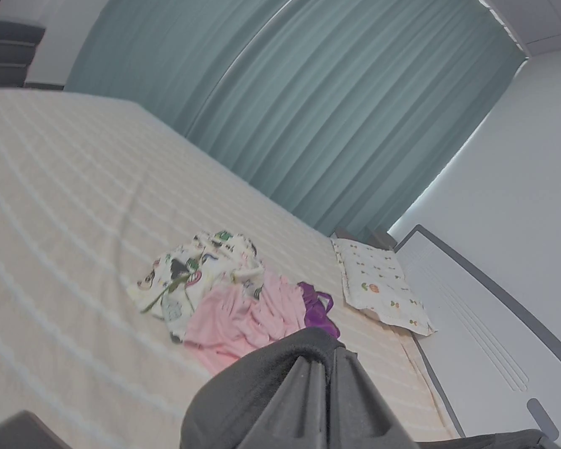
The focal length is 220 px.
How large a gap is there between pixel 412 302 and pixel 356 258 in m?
0.365

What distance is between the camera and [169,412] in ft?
0.734

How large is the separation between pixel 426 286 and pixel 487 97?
5.598 ft

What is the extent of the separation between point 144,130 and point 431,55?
1.939 meters

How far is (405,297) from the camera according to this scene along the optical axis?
0.818 meters

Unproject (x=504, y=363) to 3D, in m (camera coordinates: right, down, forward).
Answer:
(0.699, 0.450, 0.379)

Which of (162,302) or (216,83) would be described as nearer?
(162,302)

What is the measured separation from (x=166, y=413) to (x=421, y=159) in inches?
74.26

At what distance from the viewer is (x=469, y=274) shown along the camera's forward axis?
0.723 m

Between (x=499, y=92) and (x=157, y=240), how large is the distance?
8.075 feet

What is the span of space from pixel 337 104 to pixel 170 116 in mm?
1243

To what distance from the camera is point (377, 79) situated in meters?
1.293

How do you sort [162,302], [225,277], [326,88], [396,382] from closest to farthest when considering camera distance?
[162,302], [225,277], [396,382], [326,88]

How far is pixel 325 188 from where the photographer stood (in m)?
1.609

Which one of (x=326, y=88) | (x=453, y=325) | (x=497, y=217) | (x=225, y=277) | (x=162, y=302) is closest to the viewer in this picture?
(x=162, y=302)

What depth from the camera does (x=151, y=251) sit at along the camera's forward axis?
45.1 centimetres

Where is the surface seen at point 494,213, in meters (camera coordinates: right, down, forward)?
(1.059, -0.076, 0.768)

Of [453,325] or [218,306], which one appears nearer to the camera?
[218,306]

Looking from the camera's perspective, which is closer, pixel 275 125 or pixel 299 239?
pixel 299 239

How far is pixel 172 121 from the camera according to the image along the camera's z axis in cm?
156.4

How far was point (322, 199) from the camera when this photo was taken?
5.379 ft

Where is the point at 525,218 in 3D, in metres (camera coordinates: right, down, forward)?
(1.065, -0.052, 0.583)

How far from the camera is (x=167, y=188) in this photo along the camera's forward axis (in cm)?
70.4
